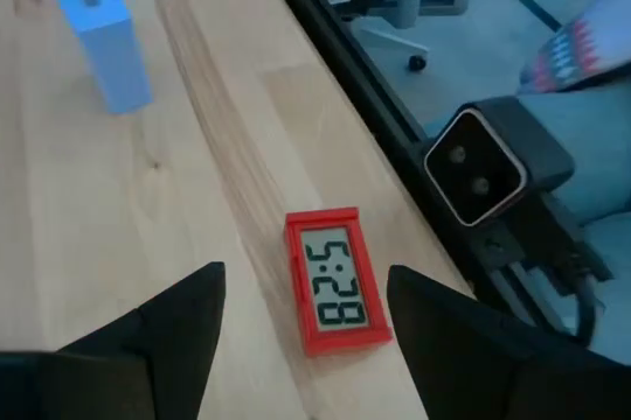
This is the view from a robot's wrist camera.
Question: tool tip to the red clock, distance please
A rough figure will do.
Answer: Looks like 6 centimeters.

